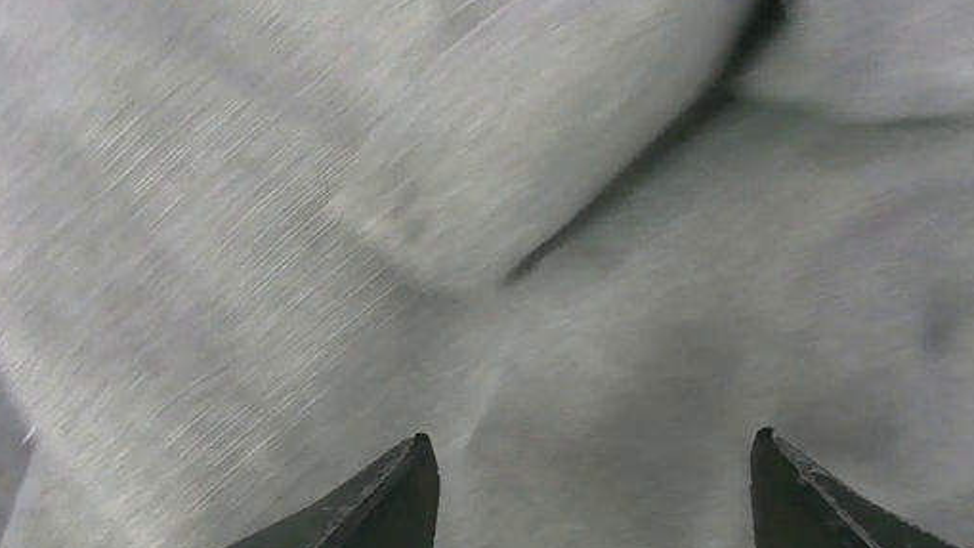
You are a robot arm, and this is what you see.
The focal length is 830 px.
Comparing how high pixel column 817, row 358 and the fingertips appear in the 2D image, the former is higher.
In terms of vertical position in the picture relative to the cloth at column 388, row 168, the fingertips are further down.
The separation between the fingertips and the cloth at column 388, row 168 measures 7.6 centimetres.
